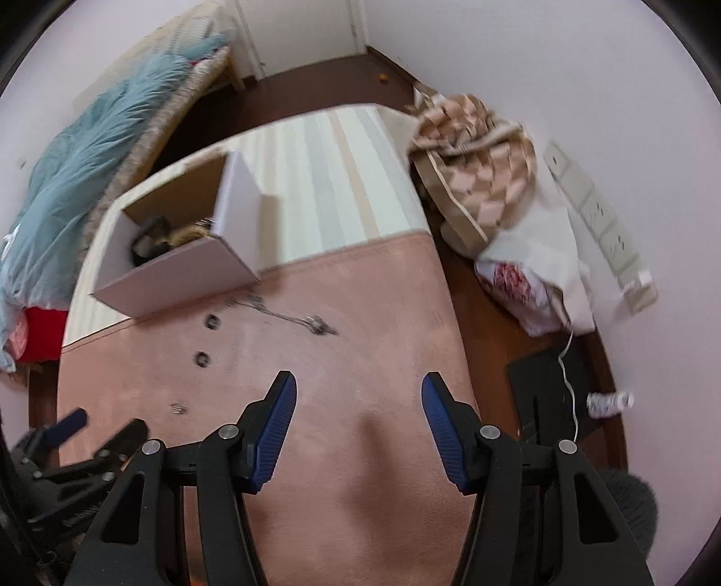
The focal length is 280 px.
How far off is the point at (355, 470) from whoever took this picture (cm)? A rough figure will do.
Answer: About 17cm
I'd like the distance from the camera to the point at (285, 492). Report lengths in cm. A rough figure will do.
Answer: About 16cm
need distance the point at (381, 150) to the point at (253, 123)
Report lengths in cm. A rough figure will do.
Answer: About 141cm
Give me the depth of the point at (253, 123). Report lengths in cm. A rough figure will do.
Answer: About 123cm
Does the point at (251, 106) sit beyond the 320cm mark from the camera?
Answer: No
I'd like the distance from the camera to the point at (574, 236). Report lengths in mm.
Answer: About 482mm
